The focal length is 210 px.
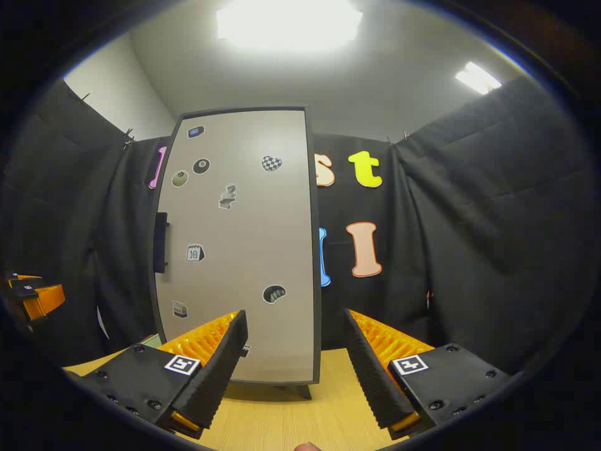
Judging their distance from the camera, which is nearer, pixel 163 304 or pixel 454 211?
pixel 163 304

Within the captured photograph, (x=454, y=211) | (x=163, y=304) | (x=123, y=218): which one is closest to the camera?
(x=163, y=304)

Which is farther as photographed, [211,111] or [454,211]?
[454,211]

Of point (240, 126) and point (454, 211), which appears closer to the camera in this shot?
point (240, 126)

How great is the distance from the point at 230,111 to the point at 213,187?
264 mm

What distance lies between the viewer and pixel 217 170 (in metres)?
0.413

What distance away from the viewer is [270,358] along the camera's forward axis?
0.325 meters

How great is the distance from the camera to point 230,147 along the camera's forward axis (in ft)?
1.394

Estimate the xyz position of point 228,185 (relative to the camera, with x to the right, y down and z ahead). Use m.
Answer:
(-0.155, -0.099, 0.407)

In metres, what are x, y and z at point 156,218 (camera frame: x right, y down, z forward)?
(-0.318, -0.020, 0.360)

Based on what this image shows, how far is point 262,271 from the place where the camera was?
1.228ft

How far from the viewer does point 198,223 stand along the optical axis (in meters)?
0.389

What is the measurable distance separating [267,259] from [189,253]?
172 mm

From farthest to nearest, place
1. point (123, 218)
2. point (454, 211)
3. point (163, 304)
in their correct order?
point (454, 211)
point (123, 218)
point (163, 304)

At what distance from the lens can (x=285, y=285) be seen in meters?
0.369

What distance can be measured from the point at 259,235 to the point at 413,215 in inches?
31.87

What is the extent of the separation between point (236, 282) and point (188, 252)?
0.424 feet

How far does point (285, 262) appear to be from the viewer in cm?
38.0

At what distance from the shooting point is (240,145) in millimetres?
427

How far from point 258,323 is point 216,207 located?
11.21 inches

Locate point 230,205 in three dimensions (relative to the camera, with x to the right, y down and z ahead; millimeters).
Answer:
(-146, -49, 400)

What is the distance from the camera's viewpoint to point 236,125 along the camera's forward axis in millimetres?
437

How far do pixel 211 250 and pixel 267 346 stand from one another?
253 mm
